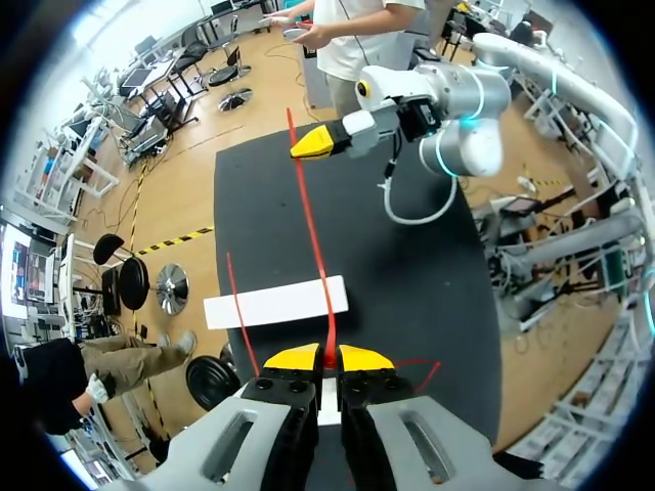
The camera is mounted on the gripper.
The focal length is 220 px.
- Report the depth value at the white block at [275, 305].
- 366 mm.
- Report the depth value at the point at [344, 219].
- 511 mm.
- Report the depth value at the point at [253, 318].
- 362 mm.
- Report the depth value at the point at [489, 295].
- 458 mm.
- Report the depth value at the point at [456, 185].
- 521 mm.
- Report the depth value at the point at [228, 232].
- 512 mm.
